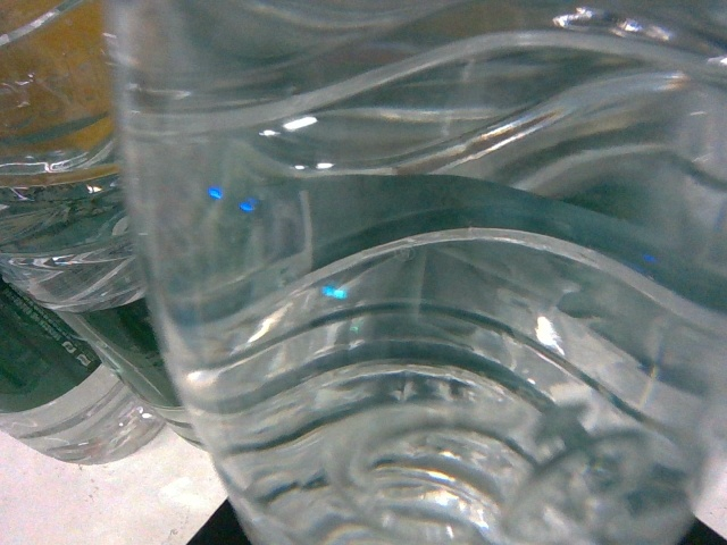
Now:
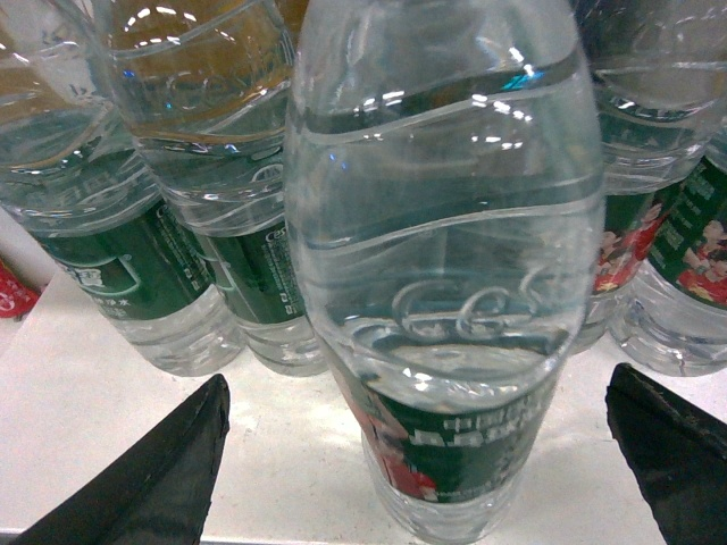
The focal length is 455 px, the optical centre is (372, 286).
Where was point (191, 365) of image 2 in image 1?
[103, 449]
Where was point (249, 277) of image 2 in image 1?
[144, 353]
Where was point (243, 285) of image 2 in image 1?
[139, 364]
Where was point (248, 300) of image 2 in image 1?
[149, 378]
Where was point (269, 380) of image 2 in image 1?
[200, 460]
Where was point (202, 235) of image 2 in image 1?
[67, 312]
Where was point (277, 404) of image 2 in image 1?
[211, 491]
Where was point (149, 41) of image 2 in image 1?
out of view
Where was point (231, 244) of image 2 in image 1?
[110, 318]
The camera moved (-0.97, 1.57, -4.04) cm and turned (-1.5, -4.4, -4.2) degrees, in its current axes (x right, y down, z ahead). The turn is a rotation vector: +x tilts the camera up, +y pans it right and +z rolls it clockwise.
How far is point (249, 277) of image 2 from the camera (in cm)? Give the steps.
Match in image 1: (144, 353)
Lens distortion: small
With the camera's turn undone = (144, 353) rotated by (1.5, 4.4, 4.2) degrees = (183, 324)
Parallax in x = 183 - 249 = -66 px
Pixels from centre = 183 - 372 = -189 px
Depth = (focal length × move right - pixels from centre × move ahead) / parallax = (455 × (-0.97) - (-189) × (-4.04)) / (-66) = (-441.35 - 763.56) / (-66) = -1204.91 / (-66) = 18.3 cm
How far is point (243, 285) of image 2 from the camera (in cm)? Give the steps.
Match in image 1: (139, 364)
Lens distortion: small
With the camera's turn undone = (139, 364) rotated by (1.5, 4.4, 4.2) degrees = (178, 334)
Parallax in x = 178 - 243 = -65 px
Pixels from centre = 178 - 372 = -194 px
Depth = (focal length × move right - pixels from centre × move ahead) / parallax = (455 × (-0.97) - (-194) × (-4.04)) / (-65) = (-441.35 - 783.76) / (-65) = -1225.11 / (-65) = 18.8 cm
